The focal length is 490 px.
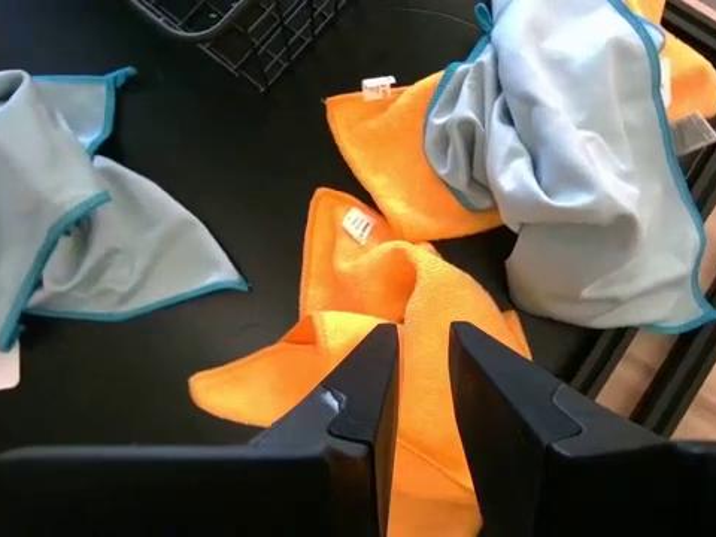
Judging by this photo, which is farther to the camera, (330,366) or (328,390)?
(330,366)

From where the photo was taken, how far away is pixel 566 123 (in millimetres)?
264

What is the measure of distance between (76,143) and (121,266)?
10.4 cm

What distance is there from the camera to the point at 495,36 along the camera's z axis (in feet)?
1.000

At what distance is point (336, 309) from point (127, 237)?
5.87 inches

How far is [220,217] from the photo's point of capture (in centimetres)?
35.5

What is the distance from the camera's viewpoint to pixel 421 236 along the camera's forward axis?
1.091 feet

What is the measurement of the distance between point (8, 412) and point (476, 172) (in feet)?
1.173

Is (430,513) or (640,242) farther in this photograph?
(430,513)

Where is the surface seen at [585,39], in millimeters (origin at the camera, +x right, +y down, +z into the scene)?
(143, -144, 295)

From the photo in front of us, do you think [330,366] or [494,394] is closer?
[494,394]

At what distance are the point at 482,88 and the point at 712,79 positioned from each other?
6.61 inches

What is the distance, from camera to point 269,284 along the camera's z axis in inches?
13.68

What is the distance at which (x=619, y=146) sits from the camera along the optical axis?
0.942 ft

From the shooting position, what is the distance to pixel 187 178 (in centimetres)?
36.0

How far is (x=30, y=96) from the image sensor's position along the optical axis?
230 millimetres

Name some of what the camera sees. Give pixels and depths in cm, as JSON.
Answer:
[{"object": "blue-grey cloth", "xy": [569, 134], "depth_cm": 25.9}, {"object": "orange cloth", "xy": [406, 299], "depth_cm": 30.1}]

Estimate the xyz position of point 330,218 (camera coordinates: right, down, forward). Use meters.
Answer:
(-0.019, -0.035, 0.343)
